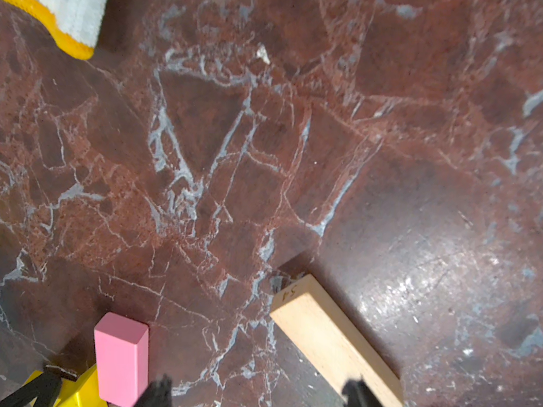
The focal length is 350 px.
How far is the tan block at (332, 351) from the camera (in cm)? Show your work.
Actual span ≈ 2.9 cm
Edge pixels: (314, 367), (359, 328)
Span in pixels = √((359 - 314)² + (367 - 328)²) = 60 px
Depth = focal length · actual span / span in pixels = 350 · 2.9 / 60 = 16.9 cm
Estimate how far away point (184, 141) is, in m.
0.161
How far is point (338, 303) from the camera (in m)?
0.174
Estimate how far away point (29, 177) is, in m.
0.195
